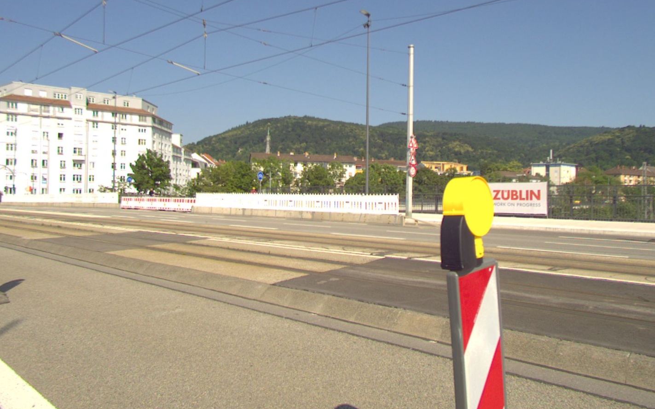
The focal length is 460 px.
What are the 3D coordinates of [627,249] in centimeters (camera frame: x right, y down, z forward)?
(822, 118, 1271)

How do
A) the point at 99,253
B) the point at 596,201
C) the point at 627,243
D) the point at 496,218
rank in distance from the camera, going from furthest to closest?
the point at 496,218
the point at 596,201
the point at 627,243
the point at 99,253

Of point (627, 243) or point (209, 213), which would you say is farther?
point (209, 213)

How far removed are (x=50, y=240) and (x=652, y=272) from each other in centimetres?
1314

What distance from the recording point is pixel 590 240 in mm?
16188

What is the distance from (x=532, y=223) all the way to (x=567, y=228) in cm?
314

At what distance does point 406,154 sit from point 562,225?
339 inches

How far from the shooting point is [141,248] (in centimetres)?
1035

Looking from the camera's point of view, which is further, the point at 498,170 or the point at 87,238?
the point at 87,238

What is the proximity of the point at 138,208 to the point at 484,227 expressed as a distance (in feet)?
98.1

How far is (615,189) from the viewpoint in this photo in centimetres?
2331

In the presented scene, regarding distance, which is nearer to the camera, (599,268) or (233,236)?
(599,268)

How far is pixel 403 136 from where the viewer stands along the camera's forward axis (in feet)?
84.5

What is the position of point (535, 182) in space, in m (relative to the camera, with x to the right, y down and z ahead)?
(11.63, -1.18, 25.71)

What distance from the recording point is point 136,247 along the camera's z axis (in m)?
10.4

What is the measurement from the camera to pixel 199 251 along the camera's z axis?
970cm

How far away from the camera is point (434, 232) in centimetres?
1927

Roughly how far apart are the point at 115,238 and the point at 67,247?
7.79 feet

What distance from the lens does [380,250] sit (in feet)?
32.8

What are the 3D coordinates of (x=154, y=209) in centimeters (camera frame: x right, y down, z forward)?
(-1443, 36, 3824)

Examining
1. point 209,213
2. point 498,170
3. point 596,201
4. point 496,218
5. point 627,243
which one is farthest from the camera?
point 209,213

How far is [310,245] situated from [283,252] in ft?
4.58

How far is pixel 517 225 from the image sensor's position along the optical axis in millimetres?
22026
